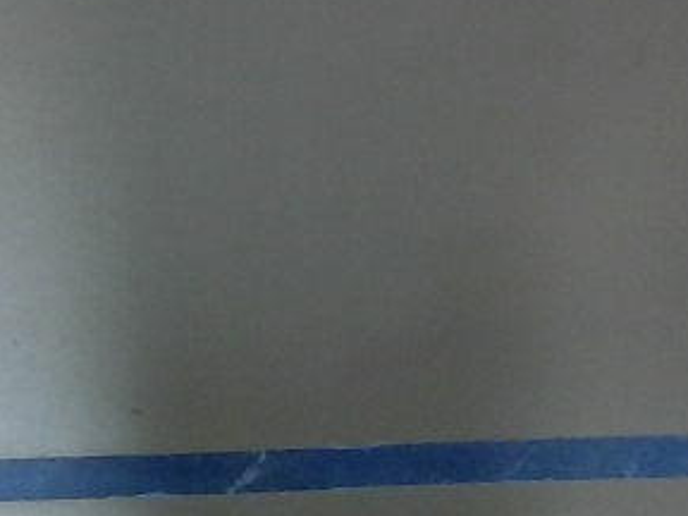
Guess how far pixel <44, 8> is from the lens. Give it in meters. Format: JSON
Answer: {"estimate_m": 0.242}
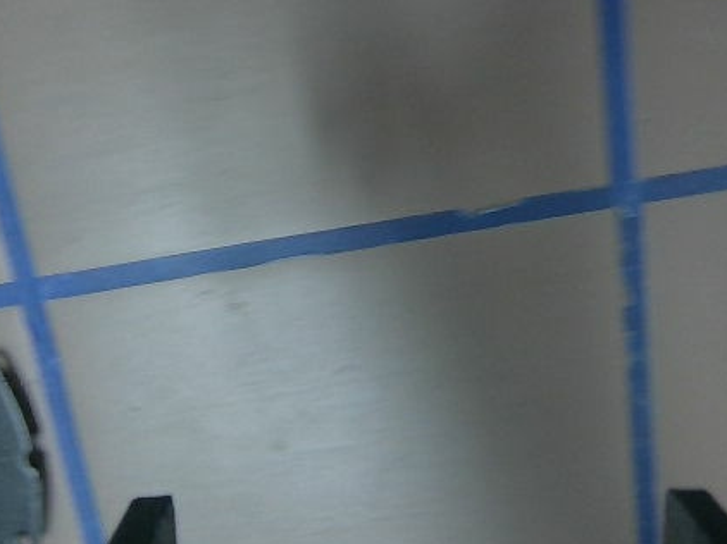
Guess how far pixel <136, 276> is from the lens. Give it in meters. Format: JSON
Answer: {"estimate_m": 0.322}
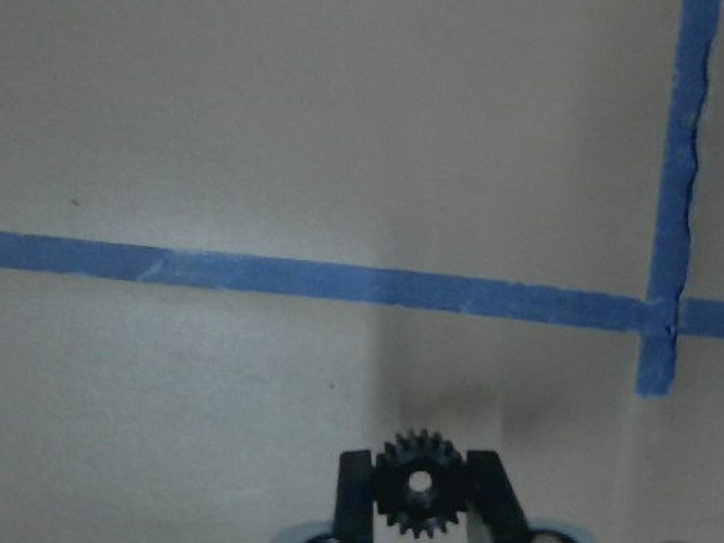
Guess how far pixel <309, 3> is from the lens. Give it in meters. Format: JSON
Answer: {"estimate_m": 0.180}
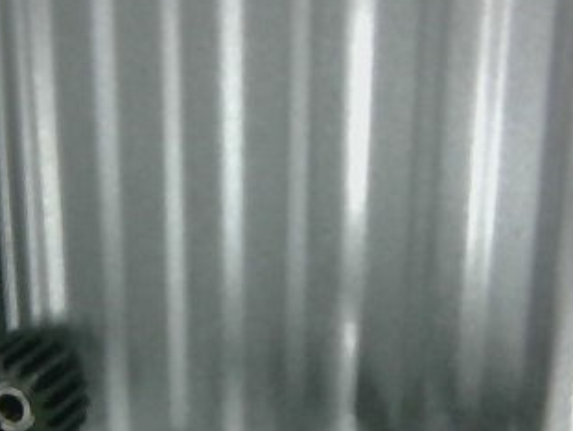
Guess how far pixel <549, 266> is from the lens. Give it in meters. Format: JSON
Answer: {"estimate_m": 0.144}
